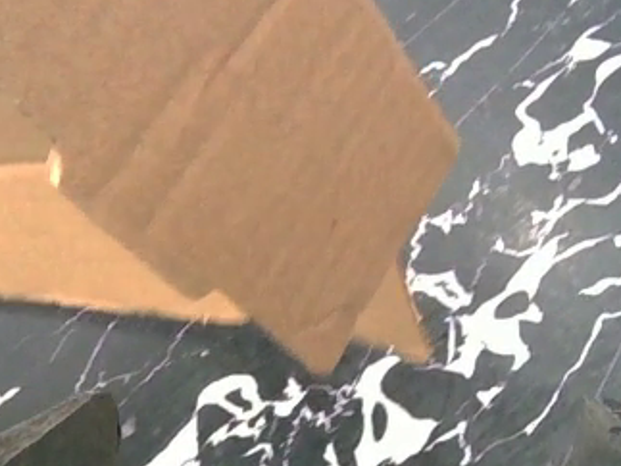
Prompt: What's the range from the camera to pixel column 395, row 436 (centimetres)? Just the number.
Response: 20

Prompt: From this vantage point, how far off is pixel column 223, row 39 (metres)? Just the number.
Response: 0.11

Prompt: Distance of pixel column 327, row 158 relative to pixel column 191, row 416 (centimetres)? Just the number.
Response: 13

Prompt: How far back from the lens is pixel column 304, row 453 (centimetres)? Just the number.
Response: 21

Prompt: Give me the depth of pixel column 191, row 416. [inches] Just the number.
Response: 9

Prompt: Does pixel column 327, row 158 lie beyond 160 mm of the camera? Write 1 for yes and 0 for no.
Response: 0

